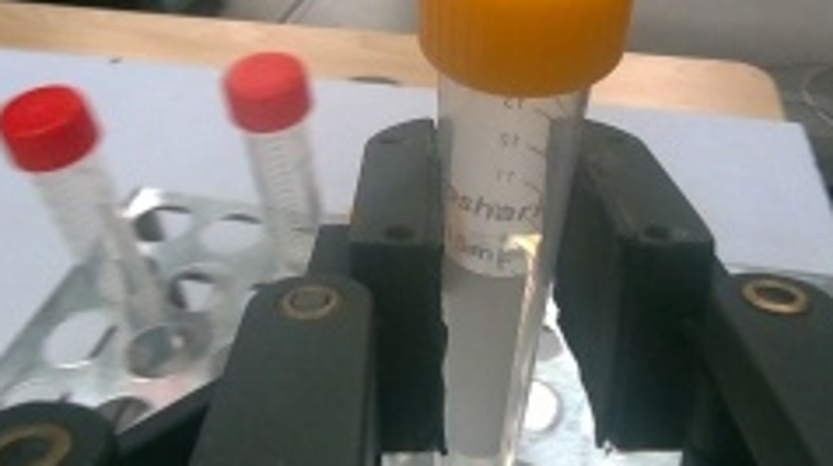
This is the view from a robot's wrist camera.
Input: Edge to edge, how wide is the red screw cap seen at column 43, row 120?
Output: 1.9 cm.
